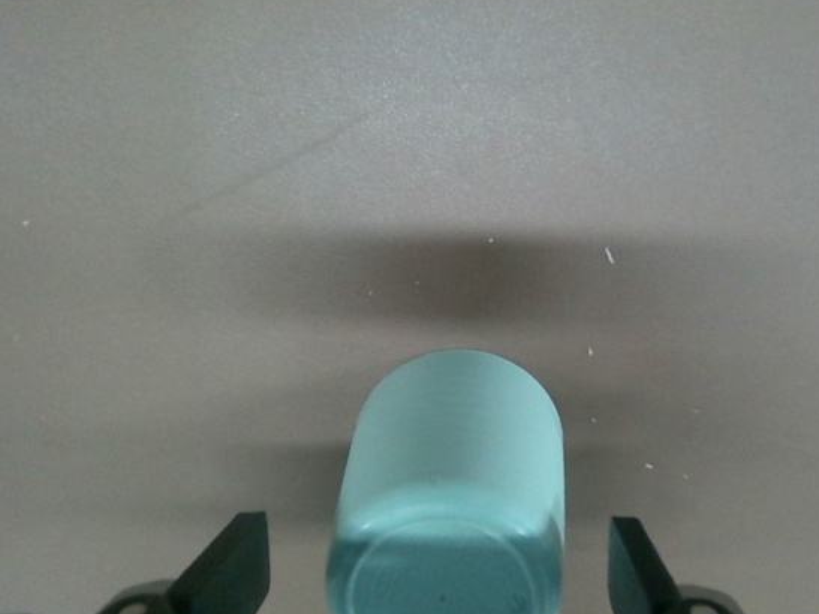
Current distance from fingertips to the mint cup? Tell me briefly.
Something like 3.6 cm.
